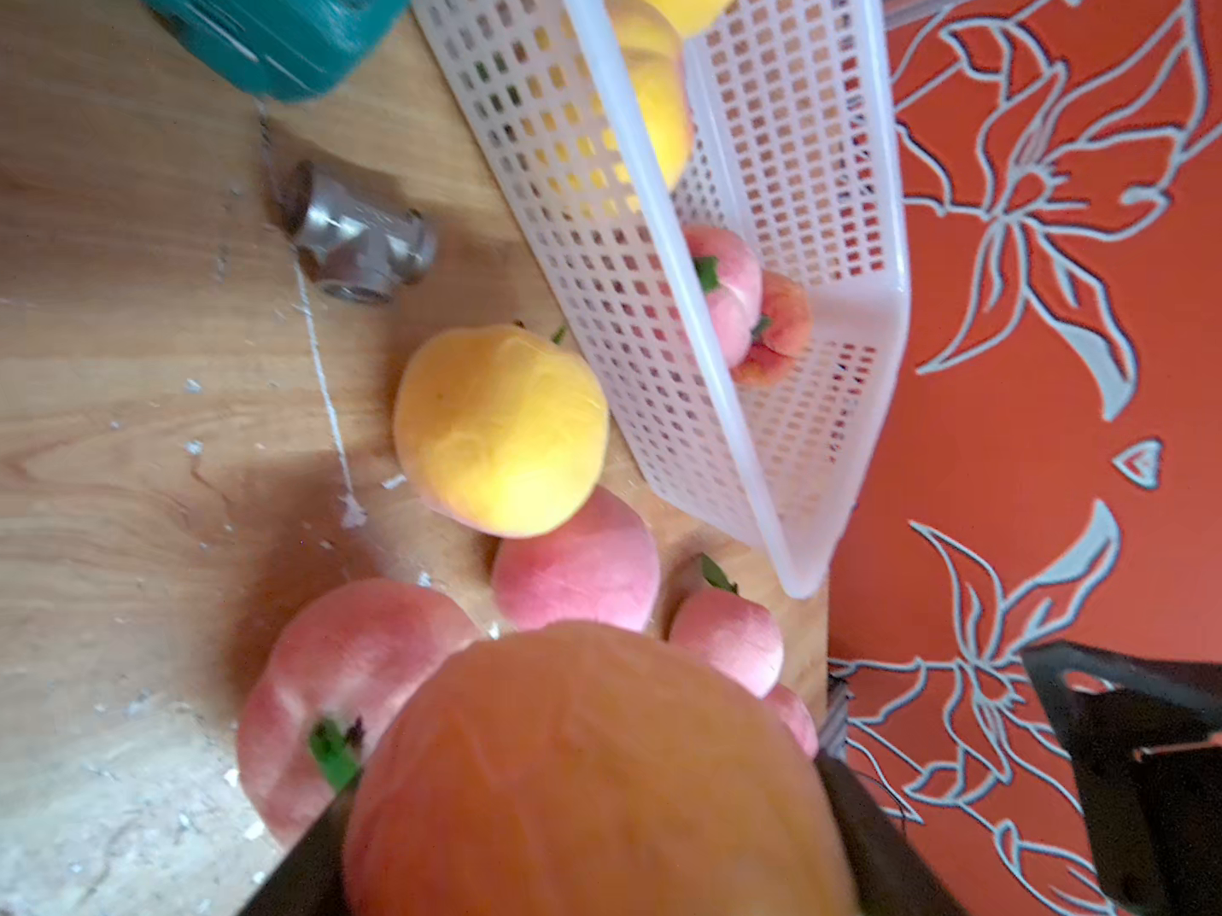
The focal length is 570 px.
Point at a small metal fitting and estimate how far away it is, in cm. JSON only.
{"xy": [371, 245], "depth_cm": 23.1}
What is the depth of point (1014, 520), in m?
0.583
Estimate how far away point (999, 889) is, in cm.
65.3
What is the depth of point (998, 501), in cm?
58.9
